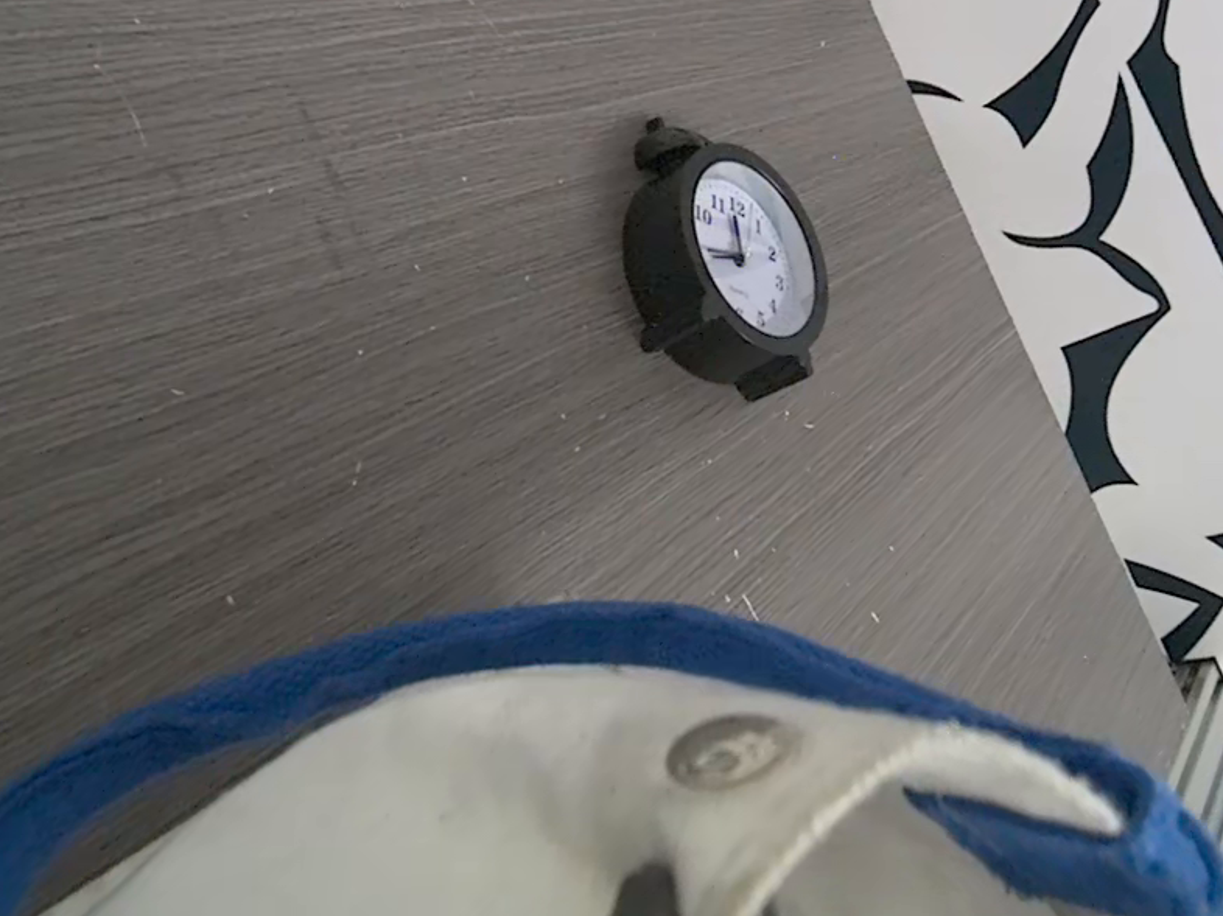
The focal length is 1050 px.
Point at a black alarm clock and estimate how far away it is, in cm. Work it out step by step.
Location: (724, 257)
Edge pixels: (692, 372), (751, 153)
Size in pixels = sqrt((751 - 692)**2 + (372 - 153)**2) = 227 px
True size ~ 10.7 cm
Depth = focal length * true size / size in pixels = 1050 * 10.7 / 227 = 49.5 cm
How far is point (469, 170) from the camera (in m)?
0.443
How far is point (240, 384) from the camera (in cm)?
34.2
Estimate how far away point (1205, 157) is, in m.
0.720
